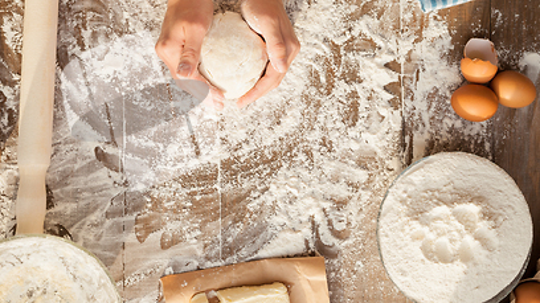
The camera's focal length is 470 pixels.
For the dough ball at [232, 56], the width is 98 mm.
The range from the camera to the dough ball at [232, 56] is 529 mm.
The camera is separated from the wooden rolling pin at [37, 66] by 546 mm.
